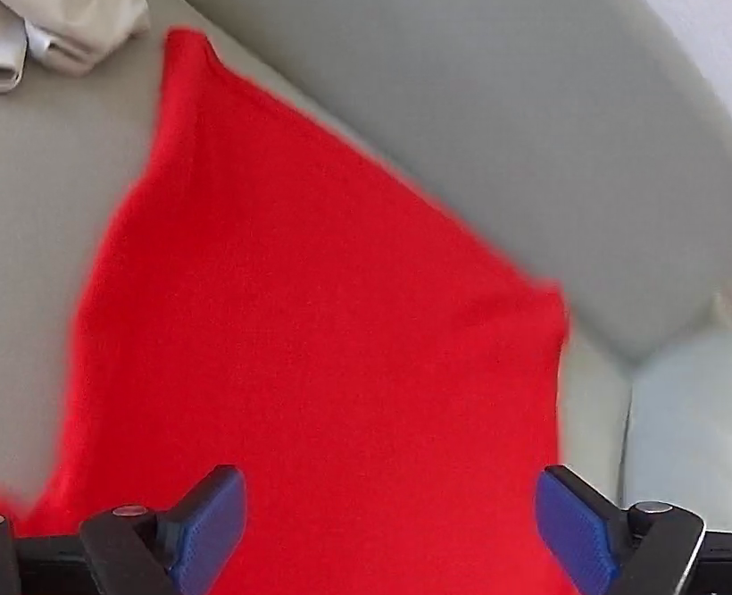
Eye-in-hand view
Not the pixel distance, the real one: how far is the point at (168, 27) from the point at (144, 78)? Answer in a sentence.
Taking depth into account, the point at (168, 27) and the point at (144, 78) are 2.1in apart.

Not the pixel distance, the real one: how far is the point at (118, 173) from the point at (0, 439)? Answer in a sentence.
Taking depth into account, the point at (118, 173) and the point at (0, 439) are 5.0in apart.

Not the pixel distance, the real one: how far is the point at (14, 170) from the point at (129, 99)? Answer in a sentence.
Taking depth into account, the point at (14, 170) and the point at (129, 99) are 2.8in apart.

